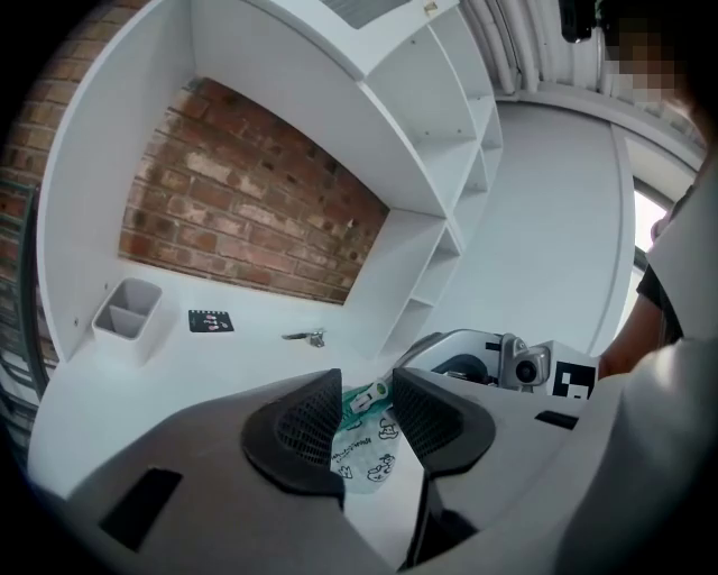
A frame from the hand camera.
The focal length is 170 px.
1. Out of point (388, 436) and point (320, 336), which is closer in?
point (388, 436)
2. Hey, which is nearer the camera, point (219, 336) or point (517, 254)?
point (219, 336)
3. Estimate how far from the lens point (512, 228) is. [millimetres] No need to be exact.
610mm
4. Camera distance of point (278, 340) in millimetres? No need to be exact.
405mm
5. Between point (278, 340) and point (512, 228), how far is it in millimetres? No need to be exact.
1010mm
